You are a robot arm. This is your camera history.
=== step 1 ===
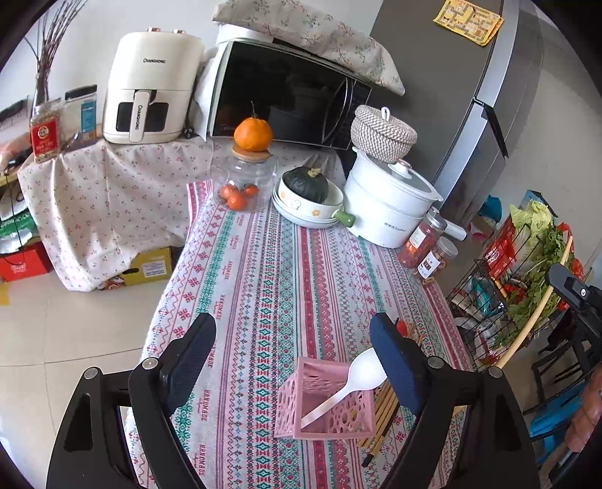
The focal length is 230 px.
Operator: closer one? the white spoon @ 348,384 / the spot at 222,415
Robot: white spoon @ 348,384
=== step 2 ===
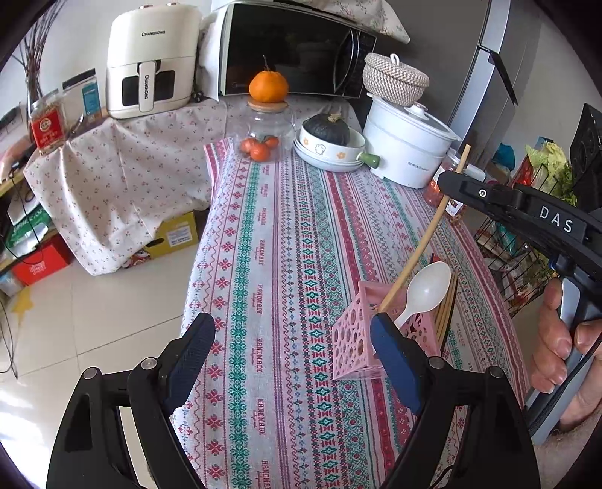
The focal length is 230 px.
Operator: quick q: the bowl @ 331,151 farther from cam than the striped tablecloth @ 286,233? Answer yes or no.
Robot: Yes
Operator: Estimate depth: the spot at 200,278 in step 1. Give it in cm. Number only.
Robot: 34.3
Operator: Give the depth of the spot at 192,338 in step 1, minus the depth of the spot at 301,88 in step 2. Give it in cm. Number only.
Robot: -43.4
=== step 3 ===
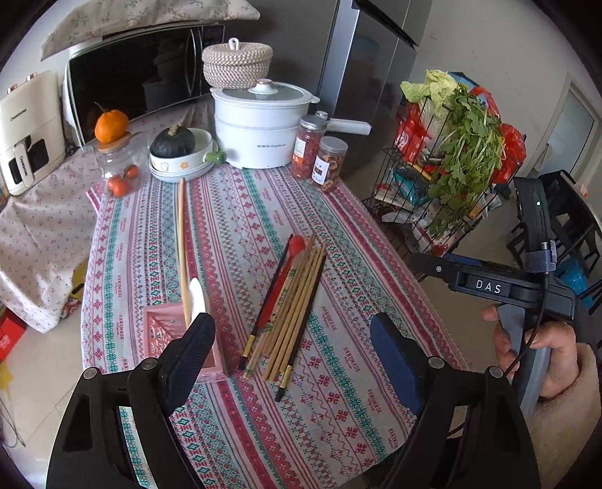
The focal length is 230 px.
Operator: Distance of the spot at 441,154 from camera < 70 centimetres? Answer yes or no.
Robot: Yes
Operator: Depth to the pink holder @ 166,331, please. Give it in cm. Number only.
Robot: 22.9
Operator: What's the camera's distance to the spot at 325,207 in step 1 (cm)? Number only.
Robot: 47.6
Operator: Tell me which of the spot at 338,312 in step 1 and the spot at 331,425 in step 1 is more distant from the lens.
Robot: spot at 338,312 in step 1
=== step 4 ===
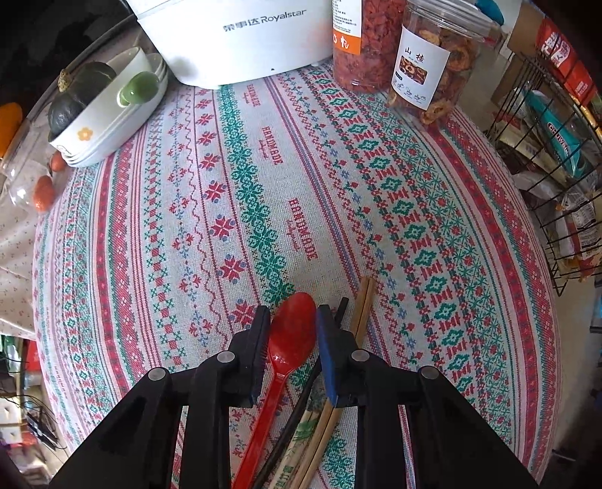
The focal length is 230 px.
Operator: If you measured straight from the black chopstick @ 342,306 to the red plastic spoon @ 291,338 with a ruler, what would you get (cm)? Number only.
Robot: 3.3
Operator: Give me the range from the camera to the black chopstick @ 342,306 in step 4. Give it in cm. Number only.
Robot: 12.7
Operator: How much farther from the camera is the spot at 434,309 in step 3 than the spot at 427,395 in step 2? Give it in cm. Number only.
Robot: 30.1
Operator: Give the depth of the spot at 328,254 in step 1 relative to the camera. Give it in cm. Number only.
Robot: 48.5
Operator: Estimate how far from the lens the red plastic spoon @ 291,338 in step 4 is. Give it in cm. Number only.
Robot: 12.0
